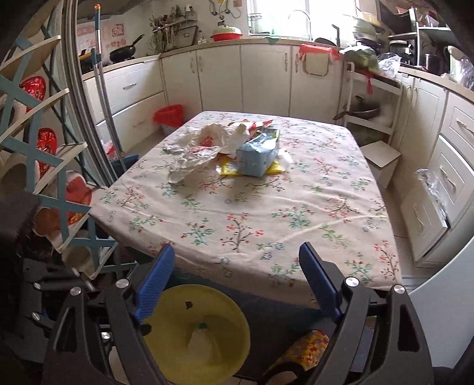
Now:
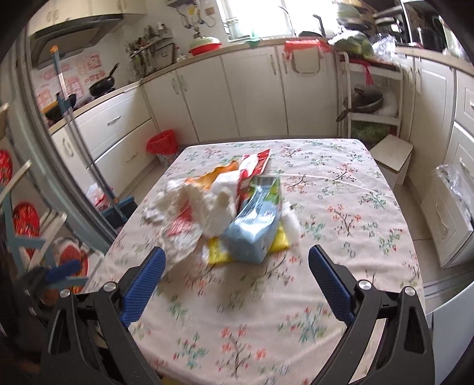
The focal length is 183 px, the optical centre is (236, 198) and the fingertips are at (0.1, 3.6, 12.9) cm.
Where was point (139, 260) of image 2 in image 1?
[158, 174]
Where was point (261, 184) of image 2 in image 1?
[266, 132]
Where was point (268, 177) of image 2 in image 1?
[271, 129]
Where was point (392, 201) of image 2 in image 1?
[364, 164]
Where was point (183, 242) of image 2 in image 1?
[205, 154]
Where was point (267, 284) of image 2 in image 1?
[264, 190]
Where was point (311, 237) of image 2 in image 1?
[298, 170]
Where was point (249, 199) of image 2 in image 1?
[256, 137]
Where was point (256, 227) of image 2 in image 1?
[262, 148]
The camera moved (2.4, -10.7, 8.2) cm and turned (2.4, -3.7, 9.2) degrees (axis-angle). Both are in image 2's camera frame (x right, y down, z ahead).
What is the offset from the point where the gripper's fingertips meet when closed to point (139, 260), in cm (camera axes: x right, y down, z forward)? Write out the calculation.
In image 1: (158, 174)
Lens distortion: too large to triangulate
Estimated depth ≈ 24.9 cm
Right of the camera ≈ -15.5 cm
Down from the camera ≈ 9.8 cm
From the fingertips = (right, down, depth) - fingertips = (-15.5, 9.8, 24.9) - (0.1, 3.6, 12.9) = (-15.6, 6.2, 12.0) cm
Is that point where the fingertips would close? no
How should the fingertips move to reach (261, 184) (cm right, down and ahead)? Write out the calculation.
In image 1: (266, 132)
Lens distortion: too large to triangulate
Estimated depth ≈ 26.4 cm
Right of the camera = (x - centre x) × depth / focal length = (261 - 236) × 26.4 / 183 = 3.6 cm
Down from the camera = (y - centre y) × depth / focal length = (184 - 198) × 26.4 / 183 = -2.0 cm
From the fingertips = (right, down, depth) - fingertips = (3.6, -2.0, 26.4) - (0.1, 3.6, 12.9) = (3.5, -5.6, 13.5) cm
Is that point where the fingertips would close? no
